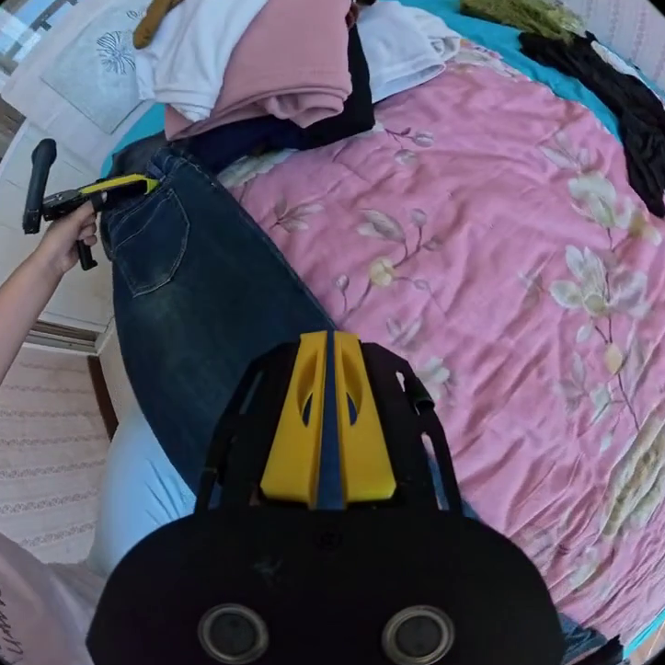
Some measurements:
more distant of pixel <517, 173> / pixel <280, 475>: pixel <517, 173>
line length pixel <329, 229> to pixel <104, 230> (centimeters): 49.7
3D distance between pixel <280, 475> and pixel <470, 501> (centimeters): 25.2
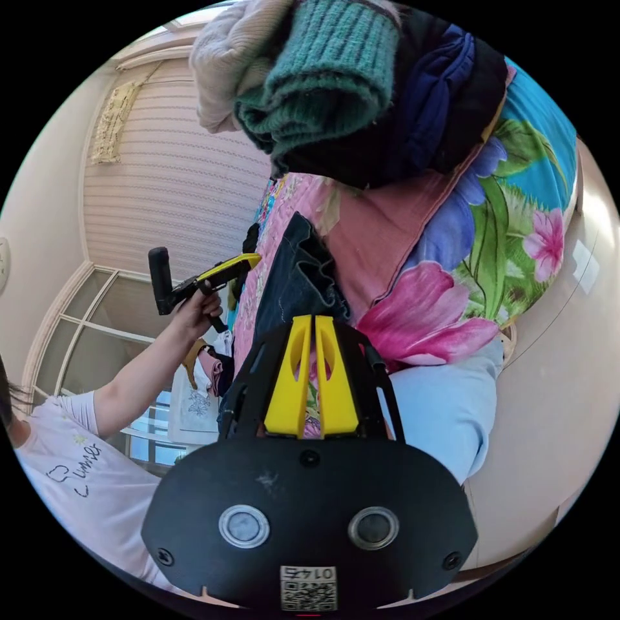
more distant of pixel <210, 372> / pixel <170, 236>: pixel <170, 236>
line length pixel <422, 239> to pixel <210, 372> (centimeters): 116.6
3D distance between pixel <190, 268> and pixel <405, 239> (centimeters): 262.9
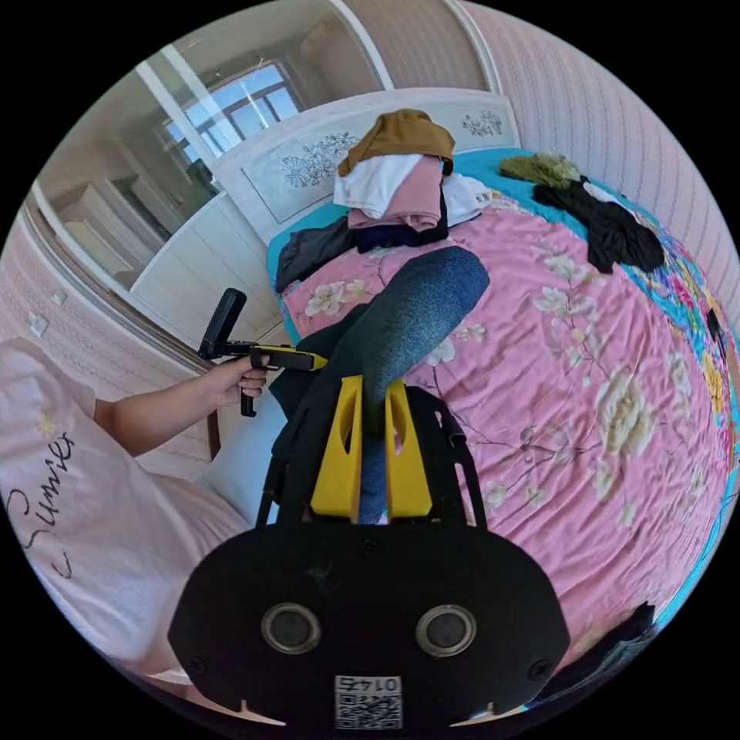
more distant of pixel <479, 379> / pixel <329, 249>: pixel <329, 249>
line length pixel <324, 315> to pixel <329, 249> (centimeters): 29.2
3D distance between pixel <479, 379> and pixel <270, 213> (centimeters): 118.4
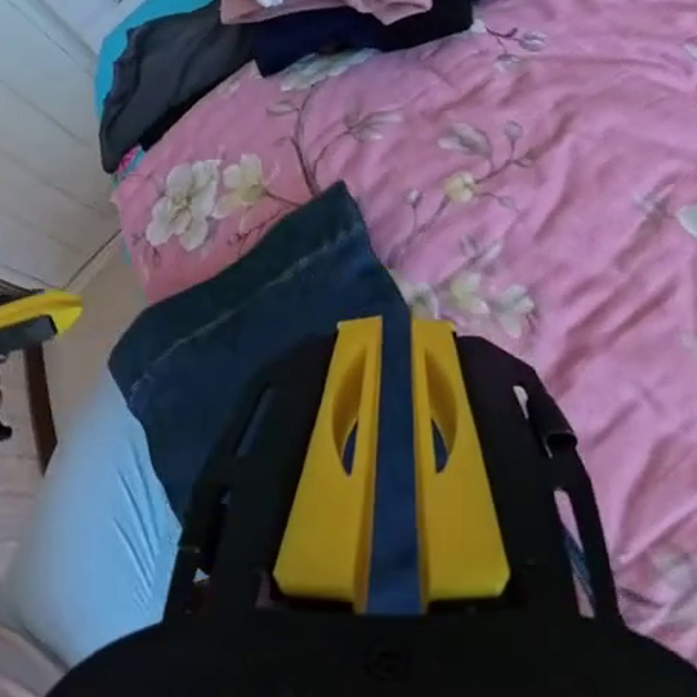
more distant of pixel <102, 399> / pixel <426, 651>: pixel <102, 399>
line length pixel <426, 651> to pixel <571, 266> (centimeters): 32.8
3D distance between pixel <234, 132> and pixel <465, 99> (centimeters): 28.0
